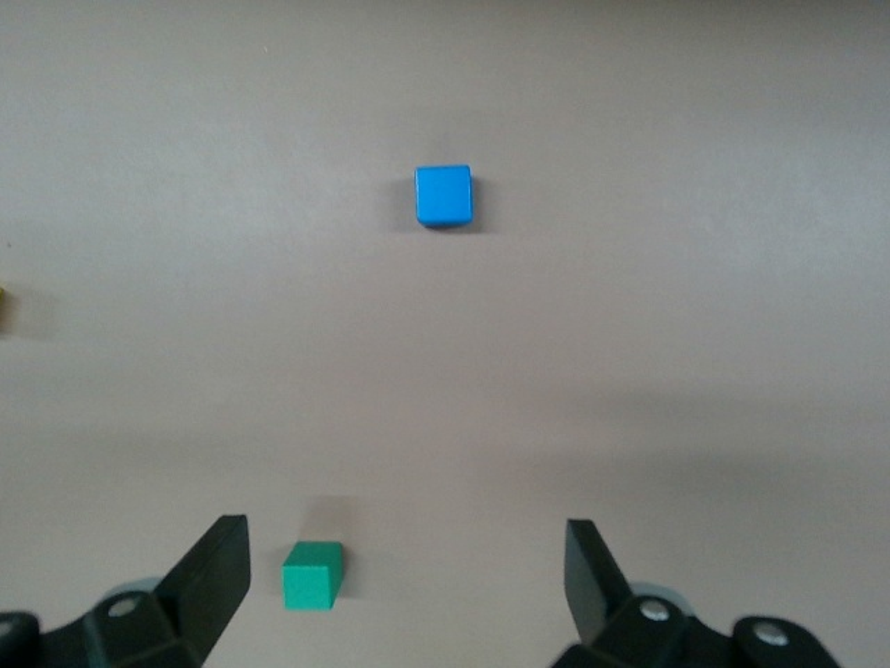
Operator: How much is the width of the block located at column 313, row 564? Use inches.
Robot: 2.4
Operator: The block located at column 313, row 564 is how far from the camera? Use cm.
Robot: 55.2
